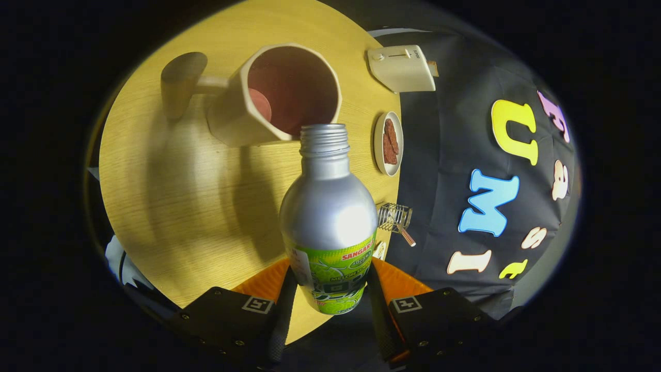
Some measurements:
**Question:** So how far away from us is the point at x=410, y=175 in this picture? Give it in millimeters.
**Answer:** approximately 708mm

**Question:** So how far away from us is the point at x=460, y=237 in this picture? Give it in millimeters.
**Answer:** approximately 610mm

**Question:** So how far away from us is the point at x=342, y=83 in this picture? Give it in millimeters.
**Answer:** approximately 293mm

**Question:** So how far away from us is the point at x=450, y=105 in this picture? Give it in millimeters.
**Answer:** approximately 506mm

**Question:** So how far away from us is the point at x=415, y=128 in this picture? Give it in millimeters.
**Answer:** approximately 635mm

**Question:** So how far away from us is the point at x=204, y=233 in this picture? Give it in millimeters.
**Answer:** approximately 158mm

